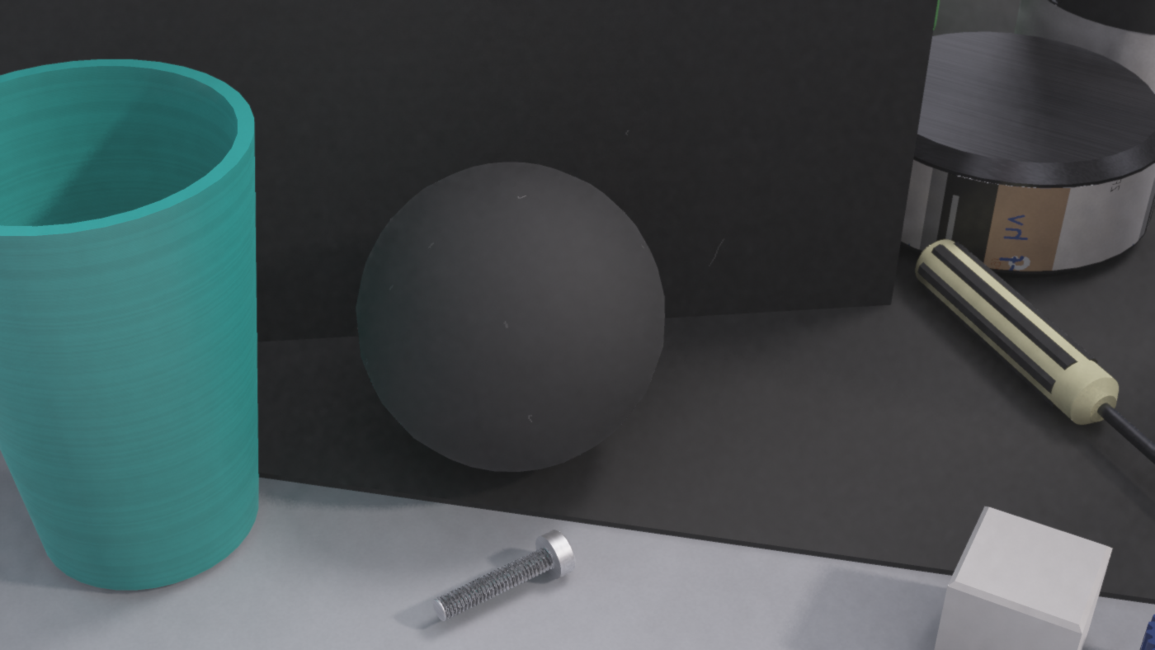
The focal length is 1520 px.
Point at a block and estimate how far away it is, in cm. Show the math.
Pixel: (1021, 587)
Edges: (953, 575), (1091, 616)
Apparent size = √((1091 - 953)² + (616 - 575)²) = 144 px
Physical size ≈ 2.5 cm
Depth = focal length × physical size / apparent size = 1520 × 2.5 / 144 = 26.4 cm
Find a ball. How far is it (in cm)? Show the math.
Pixel: (511, 317)
Edges: (373, 385), (649, 247)
Apparent size = √((649 - 373)² + (385 - 247)²) = 309 px
Physical size ≈ 6.4 cm
Depth = focal length × physical size / apparent size = 1520 × 6.4 / 309 = 31.5 cm
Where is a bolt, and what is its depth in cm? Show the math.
Pixel: (511, 575)
Edges: (436, 613), (571, 546)
Apparent size = √((571 - 436)² + (613 - 546)²) = 151 px
Physical size ≈ 3.1 cm
Depth = focal length × physical size / apparent size = 1520 × 3.1 / 151 = 31.2 cm
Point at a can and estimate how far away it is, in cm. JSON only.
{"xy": [1030, 155], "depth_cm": 38.6}
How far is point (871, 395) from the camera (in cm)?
36.3
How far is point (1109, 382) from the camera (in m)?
0.35
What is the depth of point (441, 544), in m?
0.32
